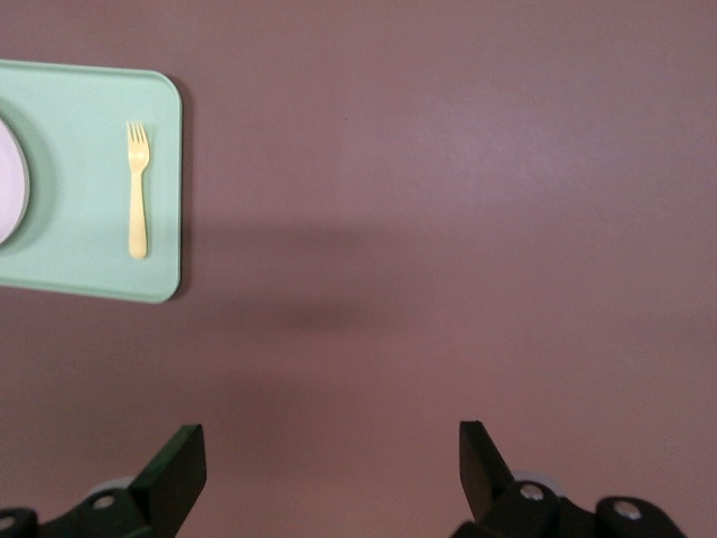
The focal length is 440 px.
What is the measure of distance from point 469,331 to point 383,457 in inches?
7.69

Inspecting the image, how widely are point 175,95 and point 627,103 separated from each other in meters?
0.48

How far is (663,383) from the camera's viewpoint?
484 mm

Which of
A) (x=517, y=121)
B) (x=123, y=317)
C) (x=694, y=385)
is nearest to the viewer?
(x=517, y=121)

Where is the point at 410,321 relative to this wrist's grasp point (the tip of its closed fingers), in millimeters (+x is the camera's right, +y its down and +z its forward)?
(68, -2, 339)

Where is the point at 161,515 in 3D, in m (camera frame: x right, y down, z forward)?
(-0.054, 0.066, 0.117)

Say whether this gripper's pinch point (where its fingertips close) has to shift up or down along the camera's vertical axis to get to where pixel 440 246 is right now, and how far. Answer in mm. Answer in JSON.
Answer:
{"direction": "up", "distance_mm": 87}

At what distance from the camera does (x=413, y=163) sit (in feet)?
1.54

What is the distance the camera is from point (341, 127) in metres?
0.47

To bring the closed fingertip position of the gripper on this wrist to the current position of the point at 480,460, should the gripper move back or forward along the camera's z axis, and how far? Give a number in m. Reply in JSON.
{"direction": "back", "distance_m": 0.043}

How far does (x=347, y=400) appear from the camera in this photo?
531 millimetres

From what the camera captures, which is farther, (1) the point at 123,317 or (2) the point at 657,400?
(1) the point at 123,317

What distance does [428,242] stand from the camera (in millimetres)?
484

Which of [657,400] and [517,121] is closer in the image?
[517,121]

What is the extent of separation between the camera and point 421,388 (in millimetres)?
517

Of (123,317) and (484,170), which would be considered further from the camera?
(123,317)

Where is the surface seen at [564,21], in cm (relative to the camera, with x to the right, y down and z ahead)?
(20.2, -24.8, 42.7)

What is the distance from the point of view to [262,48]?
465mm

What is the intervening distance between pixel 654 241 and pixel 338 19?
0.41 metres

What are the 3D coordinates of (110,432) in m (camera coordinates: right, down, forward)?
(-0.338, 0.217, 0.579)

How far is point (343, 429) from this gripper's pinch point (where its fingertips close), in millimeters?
400

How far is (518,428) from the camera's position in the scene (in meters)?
0.51

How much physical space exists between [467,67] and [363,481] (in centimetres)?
50.0

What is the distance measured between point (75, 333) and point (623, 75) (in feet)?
2.30

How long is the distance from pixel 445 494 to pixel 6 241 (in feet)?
2.10

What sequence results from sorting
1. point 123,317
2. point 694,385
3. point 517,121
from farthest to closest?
point 123,317 → point 694,385 → point 517,121

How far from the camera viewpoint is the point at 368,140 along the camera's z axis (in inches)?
18.51
